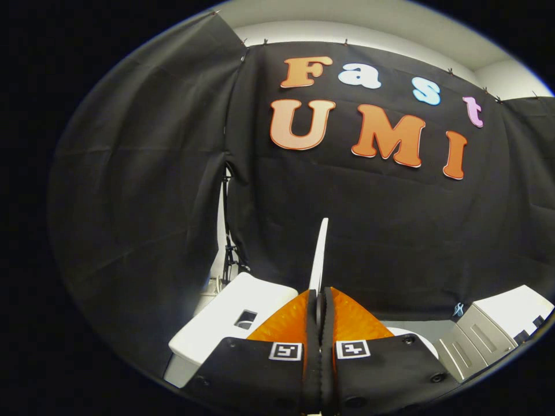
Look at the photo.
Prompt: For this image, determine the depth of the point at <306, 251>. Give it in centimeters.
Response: 103.0 centimeters

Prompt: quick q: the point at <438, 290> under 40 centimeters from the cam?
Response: no

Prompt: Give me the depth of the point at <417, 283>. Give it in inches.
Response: 33.0 inches

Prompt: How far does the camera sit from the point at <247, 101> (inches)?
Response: 36.2 inches

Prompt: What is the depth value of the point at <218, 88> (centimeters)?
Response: 79.6 centimeters

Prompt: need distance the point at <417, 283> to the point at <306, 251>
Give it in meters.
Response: 0.771 meters

